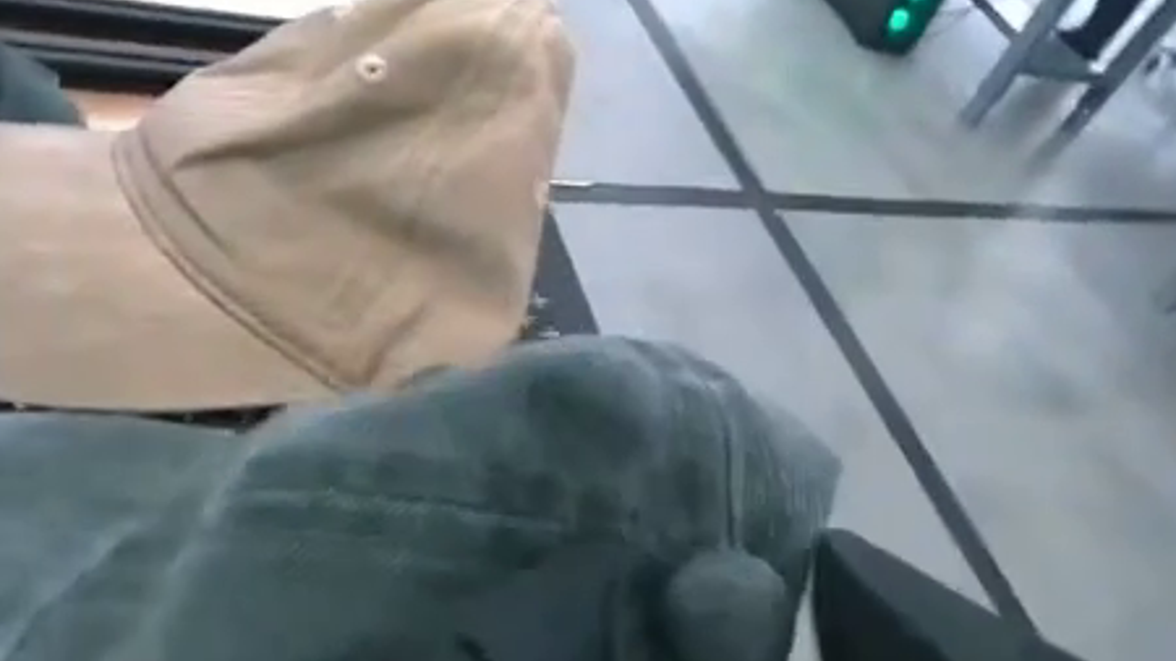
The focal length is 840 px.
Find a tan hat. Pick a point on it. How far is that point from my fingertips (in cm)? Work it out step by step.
Where the fingertips would meet: pixel (703, 576), depth: about 10.9 cm
Tan hat: pixel (265, 252), depth: about 24.1 cm
Ahead = object depth - fingertip depth = 24.1 - 10.9 = 13.2 cm
Right of the fingertips: about -11.3 cm
Down from the fingertips: about -7.0 cm
Straight-line distance = sqrt(ahead^2 + right^2 + down^2) = sqrt(13.2^2 + (-11.3)^2 + (-7.0)^2) = 18.7 cm
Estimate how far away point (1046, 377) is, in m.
2.34
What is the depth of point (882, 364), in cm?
209.7
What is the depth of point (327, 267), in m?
0.25
